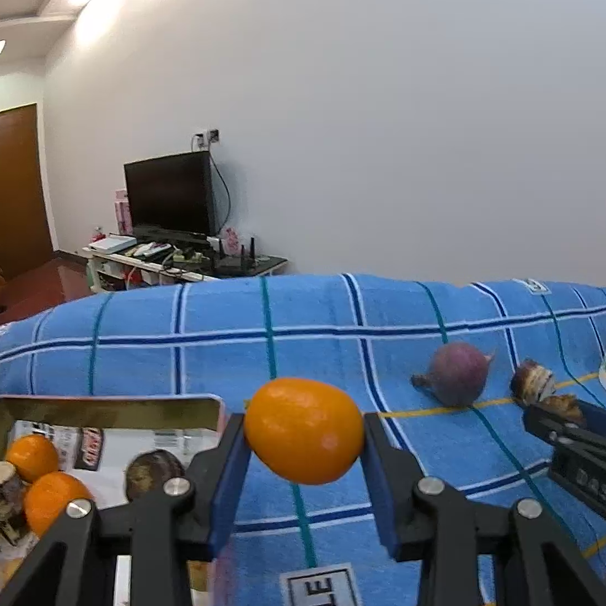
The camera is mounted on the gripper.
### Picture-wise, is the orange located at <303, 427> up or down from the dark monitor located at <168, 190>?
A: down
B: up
A

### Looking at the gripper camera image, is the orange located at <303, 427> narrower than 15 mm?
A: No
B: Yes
A

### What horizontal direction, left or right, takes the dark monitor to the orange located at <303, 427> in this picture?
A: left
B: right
B

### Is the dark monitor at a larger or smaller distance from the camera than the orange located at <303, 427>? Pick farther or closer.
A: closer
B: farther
B

